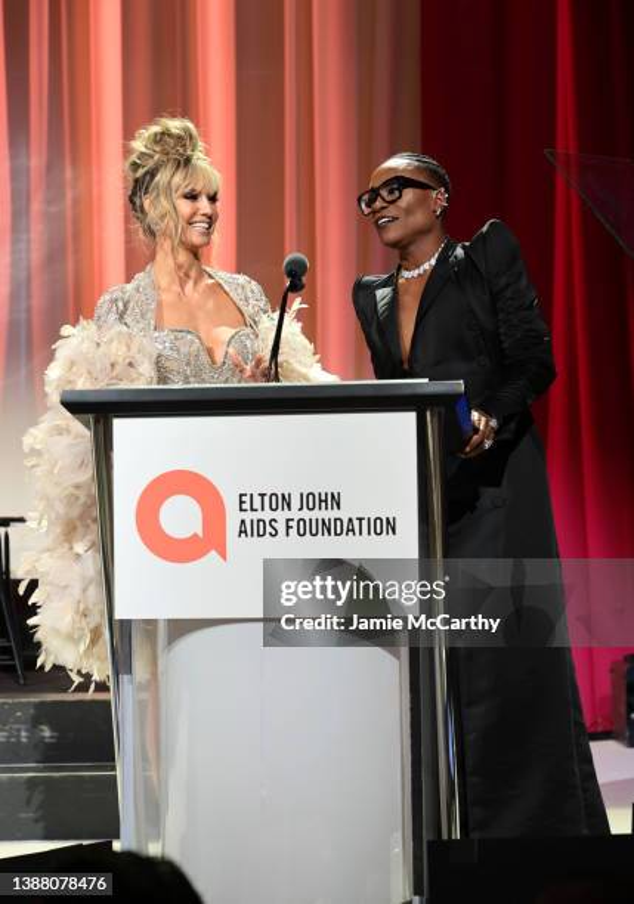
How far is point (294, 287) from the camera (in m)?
10.76
